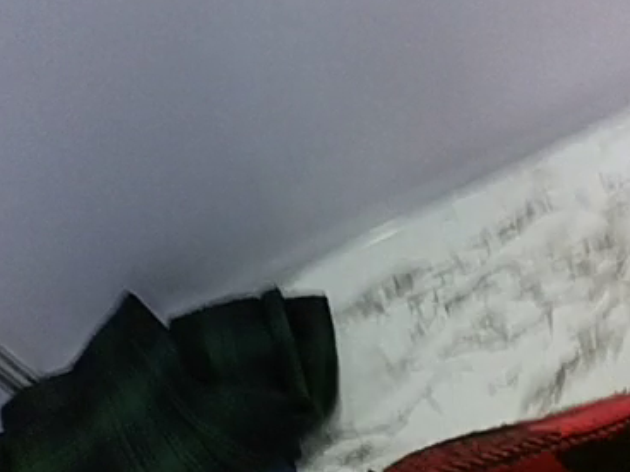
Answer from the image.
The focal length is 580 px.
Prompt: The spot at pixel (399, 86) is how far from the camera in centimetres? Answer in JSON.
Response: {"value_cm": 52.4}

Prompt: Tell which is farther away: the spot at pixel (562, 123) or the spot at pixel (562, 262). Answer in JSON.
Response: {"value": "spot at pixel (562, 123)"}

Prompt: What distance separates the spot at pixel (456, 199) from the camera in centimetres? Answer in JSON.
Response: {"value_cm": 60.2}

Prompt: Range to the spot at pixel (437, 419) in centimetres? Answer in JSON.
Response: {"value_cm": 45.1}

Prompt: How far is it from the spot at pixel (562, 123) over to the spot at pixel (437, 419) in centimetres? Answer in JSON.
Response: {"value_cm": 37.1}

Prompt: Estimate the distance from the camera to the spot at pixel (608, 79). Give it in centimetres. Answer in JSON.
Response: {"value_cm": 59.3}

Prompt: Can you tell if the spot at pixel (9, 163) is more than 33 centimeters away from the camera? Answer in JSON.
Response: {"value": true}

Prompt: Judging from the image, how far is the spot at pixel (608, 79) from the spot at pixel (456, 199) in centimetres? Answer in JSON.
Response: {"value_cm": 23.7}

